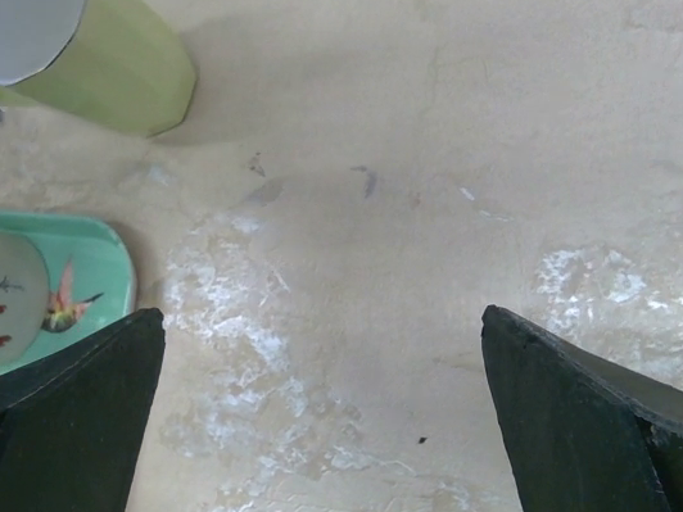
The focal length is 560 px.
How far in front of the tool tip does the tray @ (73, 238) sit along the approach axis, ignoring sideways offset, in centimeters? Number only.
18.0

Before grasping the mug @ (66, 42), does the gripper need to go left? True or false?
true

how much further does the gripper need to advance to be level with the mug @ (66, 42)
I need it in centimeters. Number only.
16.0

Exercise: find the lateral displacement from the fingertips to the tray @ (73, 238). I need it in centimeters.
16.5 to the left

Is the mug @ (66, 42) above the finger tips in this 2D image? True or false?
true

